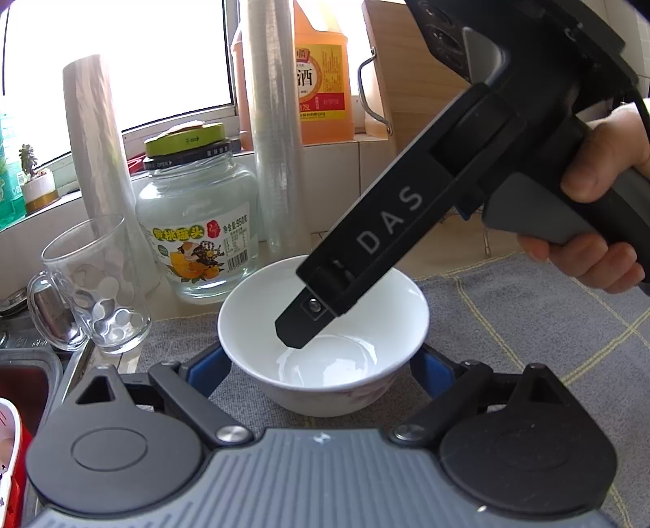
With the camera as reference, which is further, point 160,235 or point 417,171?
point 160,235

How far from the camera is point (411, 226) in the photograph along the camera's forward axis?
68 millimetres

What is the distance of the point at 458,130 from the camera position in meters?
0.06

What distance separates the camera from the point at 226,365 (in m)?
0.13

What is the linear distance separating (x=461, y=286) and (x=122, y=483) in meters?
0.27

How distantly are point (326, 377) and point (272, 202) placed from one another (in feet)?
0.58

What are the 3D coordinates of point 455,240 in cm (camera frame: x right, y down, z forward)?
(15.6, -3.8, 32.9)

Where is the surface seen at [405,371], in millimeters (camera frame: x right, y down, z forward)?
(51, 60, 173)

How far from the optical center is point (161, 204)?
20.8 centimetres

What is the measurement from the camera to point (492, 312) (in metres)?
0.22

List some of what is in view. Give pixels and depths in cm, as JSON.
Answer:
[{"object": "white bowl", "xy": [365, 328], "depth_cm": 18.3}, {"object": "grey checked mat", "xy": [528, 325], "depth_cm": 19.8}]

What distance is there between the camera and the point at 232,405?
6.40 inches

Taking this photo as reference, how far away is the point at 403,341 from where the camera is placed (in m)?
0.15

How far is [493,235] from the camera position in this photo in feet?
1.09

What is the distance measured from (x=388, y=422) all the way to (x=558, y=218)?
0.13 metres

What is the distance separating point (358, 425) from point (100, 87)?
1.081 feet

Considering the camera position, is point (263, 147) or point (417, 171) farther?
point (263, 147)

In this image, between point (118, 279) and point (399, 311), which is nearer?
point (399, 311)
